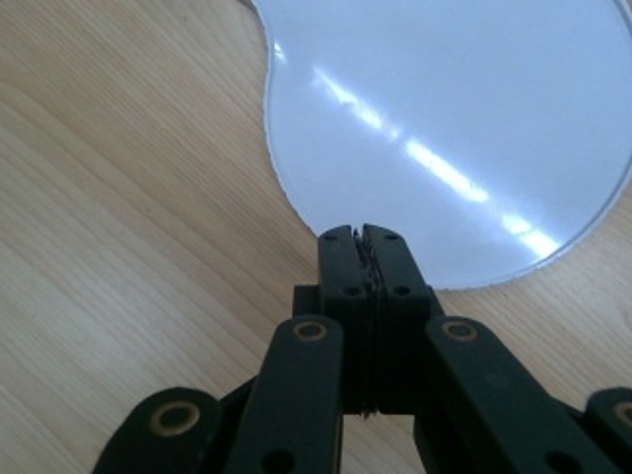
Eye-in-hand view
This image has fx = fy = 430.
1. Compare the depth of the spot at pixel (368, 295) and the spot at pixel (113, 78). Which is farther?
spot at pixel (113, 78)
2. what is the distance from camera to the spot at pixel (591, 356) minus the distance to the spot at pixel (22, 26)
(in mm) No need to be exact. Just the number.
-40
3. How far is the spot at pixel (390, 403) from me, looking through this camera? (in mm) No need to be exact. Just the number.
82
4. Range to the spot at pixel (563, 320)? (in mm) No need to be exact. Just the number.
199
